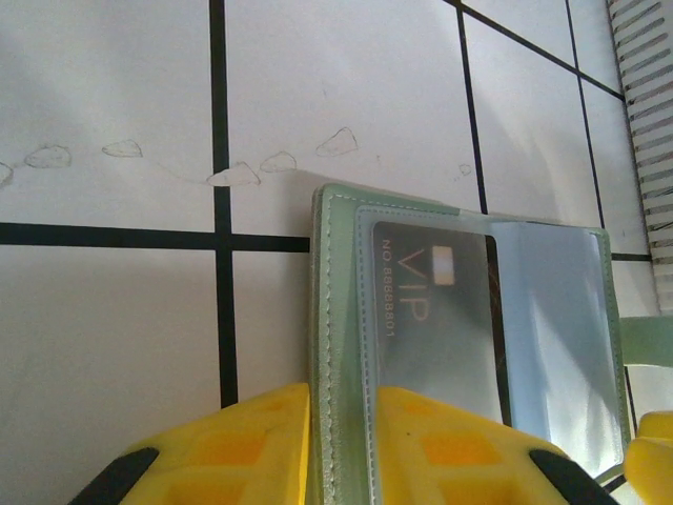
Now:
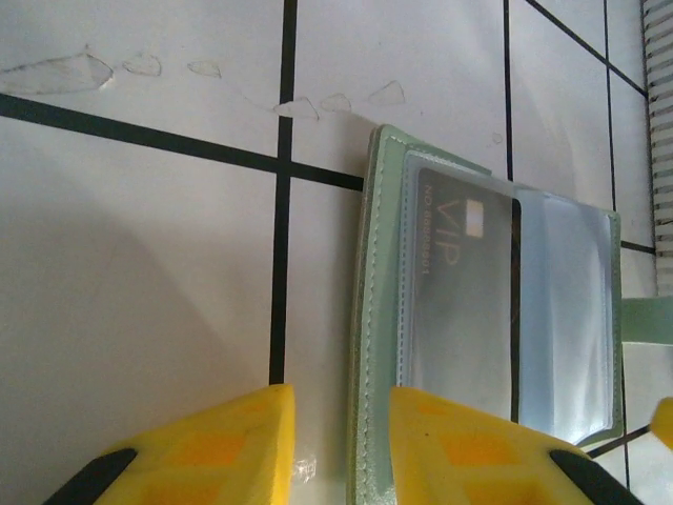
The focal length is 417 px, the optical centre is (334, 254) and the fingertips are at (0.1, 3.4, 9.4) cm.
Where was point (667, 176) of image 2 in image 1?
[654, 179]
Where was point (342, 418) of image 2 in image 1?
out of view
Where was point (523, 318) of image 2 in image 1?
[510, 362]
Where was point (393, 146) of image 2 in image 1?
[340, 205]
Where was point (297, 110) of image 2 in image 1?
[234, 178]
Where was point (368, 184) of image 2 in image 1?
[314, 250]
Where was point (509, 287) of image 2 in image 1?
[491, 333]
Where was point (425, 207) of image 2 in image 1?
[384, 264]
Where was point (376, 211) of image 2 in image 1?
[327, 278]
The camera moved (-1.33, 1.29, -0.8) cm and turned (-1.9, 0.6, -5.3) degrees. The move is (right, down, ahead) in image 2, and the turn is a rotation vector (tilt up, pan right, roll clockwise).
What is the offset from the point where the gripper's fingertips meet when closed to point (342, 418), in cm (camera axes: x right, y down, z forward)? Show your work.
Same point in image 1: out of view, so can't triangulate
Estimated depth ~ 10.7 cm
Right of the camera = (x - centre x) * depth / focal length = (342 - 334) * 10.7 / 417 = 0.2 cm
Down from the camera = (y - centre y) * depth / focal length = (418 - 254) * 10.7 / 417 = 4.2 cm
Offset = (right, down, depth) - fingertips = (0.2, 4.2, 10.7) - (0.1, 3.4, 9.4) = (0.1, 0.8, 1.3) cm
Between the fingers? maybe
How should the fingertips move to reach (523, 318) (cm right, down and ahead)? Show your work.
Same point in image 1: (510, 362)
Lens distortion: small
Without the rotation = (510, 362) rotated by (1.9, -0.6, 5.3) degrees = (493, 362)
Parallax in y = 362 - 318 = 44 px
Pixels from centre = 362 - 254 = 108 px
Depth = (focal length * move down - pixels from centre * move ahead) / parallax = (417 * 1.29 - 108 * (-0.8)) / 44 = (537.93 - (-86.4)) / 44 = 624.33 / 44 = 14.2 cm
Right of the camera = (x - centre x) * depth / focal length = (523 - 334) * 14.2 / 417 = 6.4 cm
Down from the camera = (y - centre y) * depth / focal length = (318 - 254) * 14.2 / 417 = 2.2 cm
Offset = (right, down, depth) - fingertips = (6.4, 2.2, 14.2) - (0.1, 3.4, 9.4) = (6.3, -1.2, 4.8) cm
Between the fingers? no
